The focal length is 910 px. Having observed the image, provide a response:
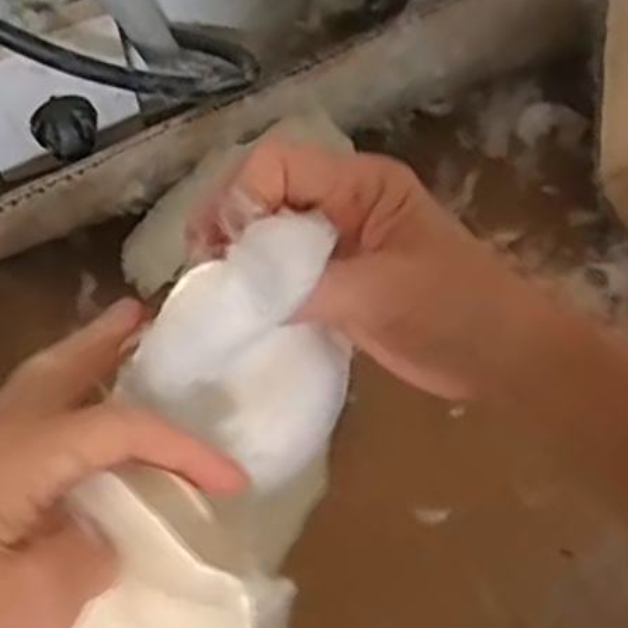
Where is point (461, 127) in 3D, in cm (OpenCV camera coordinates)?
(9.8, -12.4, 61.9)

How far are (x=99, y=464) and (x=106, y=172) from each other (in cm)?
24.4

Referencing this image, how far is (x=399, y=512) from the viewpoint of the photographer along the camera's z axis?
0.49 meters

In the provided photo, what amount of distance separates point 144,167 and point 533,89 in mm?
289

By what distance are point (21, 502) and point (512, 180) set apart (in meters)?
0.45

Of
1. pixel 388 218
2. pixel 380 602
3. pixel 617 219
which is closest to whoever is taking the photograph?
pixel 388 218

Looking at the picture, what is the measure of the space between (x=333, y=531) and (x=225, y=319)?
0.823ft

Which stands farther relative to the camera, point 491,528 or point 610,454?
point 491,528

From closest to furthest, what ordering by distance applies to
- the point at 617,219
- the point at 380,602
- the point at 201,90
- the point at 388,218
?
the point at 388,218
the point at 201,90
the point at 380,602
the point at 617,219

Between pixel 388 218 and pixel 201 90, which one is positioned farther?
pixel 201 90

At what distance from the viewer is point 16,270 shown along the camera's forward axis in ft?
1.97

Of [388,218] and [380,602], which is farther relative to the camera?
[380,602]

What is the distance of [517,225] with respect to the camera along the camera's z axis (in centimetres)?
58.9

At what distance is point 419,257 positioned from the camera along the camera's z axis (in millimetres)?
296

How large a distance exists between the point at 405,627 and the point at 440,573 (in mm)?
34

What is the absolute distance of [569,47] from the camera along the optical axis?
0.61 metres

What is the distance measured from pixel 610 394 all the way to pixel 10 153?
0.35 m

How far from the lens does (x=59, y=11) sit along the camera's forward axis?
18.06 inches

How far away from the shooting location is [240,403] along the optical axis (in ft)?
1.06

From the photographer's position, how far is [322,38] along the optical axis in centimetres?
53.1

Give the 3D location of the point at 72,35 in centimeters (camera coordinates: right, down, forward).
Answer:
(-12.1, -13.8, 45.8)

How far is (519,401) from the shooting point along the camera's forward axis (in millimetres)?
326

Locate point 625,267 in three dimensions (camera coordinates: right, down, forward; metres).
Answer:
(0.181, -0.026, 0.537)
